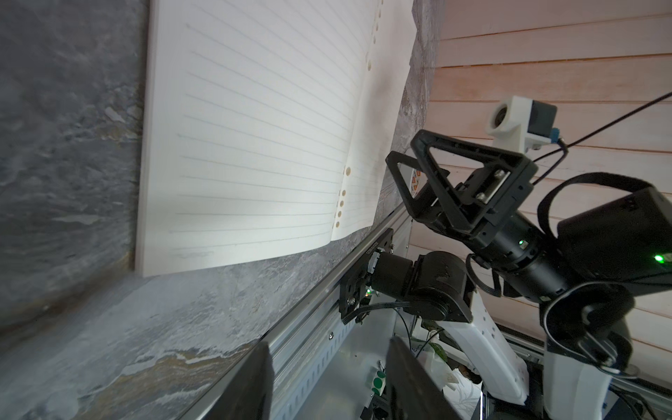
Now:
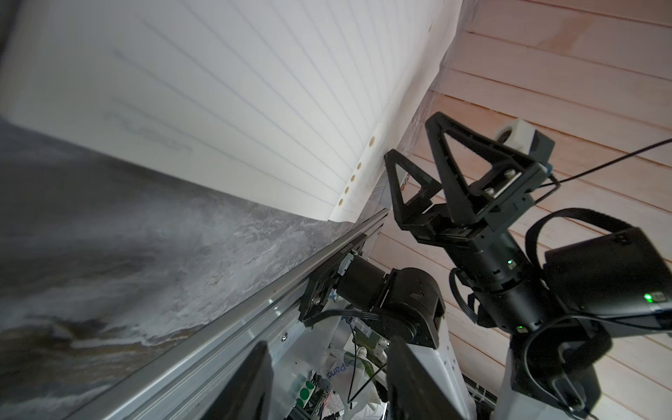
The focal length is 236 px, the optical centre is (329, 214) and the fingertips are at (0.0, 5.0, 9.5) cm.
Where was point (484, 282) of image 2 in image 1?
[500, 263]
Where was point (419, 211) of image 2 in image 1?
[429, 203]
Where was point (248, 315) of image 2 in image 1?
[290, 325]
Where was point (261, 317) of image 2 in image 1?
[304, 324]
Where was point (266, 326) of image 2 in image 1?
[311, 330]
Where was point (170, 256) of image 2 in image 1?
[222, 303]
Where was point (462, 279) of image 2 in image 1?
[479, 263]
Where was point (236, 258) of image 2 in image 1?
[266, 290]
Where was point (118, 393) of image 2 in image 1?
[216, 388]
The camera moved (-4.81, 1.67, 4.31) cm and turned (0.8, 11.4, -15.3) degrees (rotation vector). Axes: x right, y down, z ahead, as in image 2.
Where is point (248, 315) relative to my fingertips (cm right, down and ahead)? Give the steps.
In image 1: (290, 325)
Lens distortion: small, but non-square pixels can throw off triangulation
Estimated depth: about 16.8 cm
Right of the camera: about -5.8 cm
Down from the camera: about 6.7 cm
Offset = (right, down, depth) - fingertips = (-5.8, 6.7, 16.8) - (0.0, 5.0, 9.5) = (-5.8, 1.7, 7.3) cm
Between the fingers? no
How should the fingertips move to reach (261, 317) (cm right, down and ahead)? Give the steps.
In image 1: (304, 324)
Lens distortion: small
Without the rotation = (304, 324) rotated by (-0.8, -11.4, 15.3) degrees = (224, 317)
Shift in x = 224 - 261 = -37 px
Pixels from centre = 224 - 329 = -105 px
Depth = (focal length * move right - pixels from centre * move ahead) / shift = (236 * (-4.81) - (-105) * 4.31) / (-37) = (-1135.16 - (-452.55)) / (-37) = -682.61 / (-37) = 18.4 cm
Right of the camera: about -5.3 cm
Down from the camera: about 7.5 cm
Offset = (right, down, depth) - fingertips = (-5.3, 7.5, 18.4) - (0.0, 5.0, 9.5) = (-5.3, 2.5, 8.9) cm
Between the fingers? no
